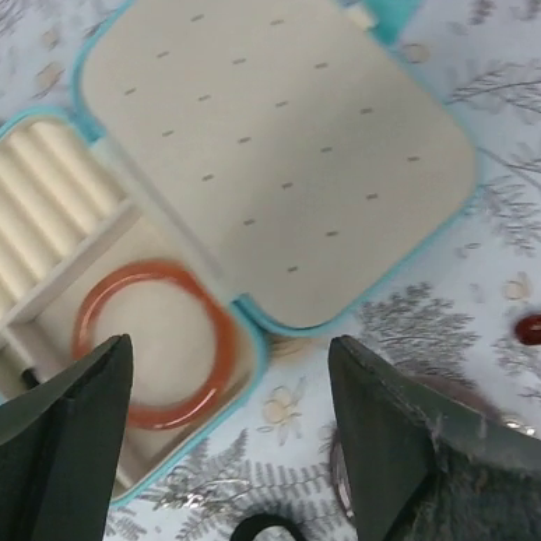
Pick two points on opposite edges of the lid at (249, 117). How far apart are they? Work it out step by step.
Actual size ≈ 15.4 cm
Endpoints: (134, 0), (395, 266)
Size in pixels = √((395 − 134)² + (266 − 0)²) = 373 px
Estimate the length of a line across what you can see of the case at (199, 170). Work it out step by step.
Actual size ≈ 15.6 cm
Endpoints: (85, 46), (335, 318)
Size in pixels = √((335 − 85)² + (318 − 46)²) = 369 px
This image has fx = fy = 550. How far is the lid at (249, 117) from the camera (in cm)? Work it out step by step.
Depth = focal length × actual size ÷ size in pixels = 550 × 15.4 ÷ 373 = 22.7 cm
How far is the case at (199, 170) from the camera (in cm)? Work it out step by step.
Depth = focal length × actual size ÷ size in pixels = 550 × 15.6 ÷ 369 = 23.3 cm
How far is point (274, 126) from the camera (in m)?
0.217
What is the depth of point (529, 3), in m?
0.219
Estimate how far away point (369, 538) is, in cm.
10.6
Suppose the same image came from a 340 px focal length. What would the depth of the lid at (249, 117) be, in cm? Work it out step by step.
Depth = focal length × actual size ÷ size in pixels = 340 × 15.4 ÷ 373 = 14.0 cm
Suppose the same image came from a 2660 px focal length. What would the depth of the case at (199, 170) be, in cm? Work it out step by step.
Depth = focal length × actual size ÷ size in pixels = 2660 × 15.6 ÷ 369 = 112.5 cm
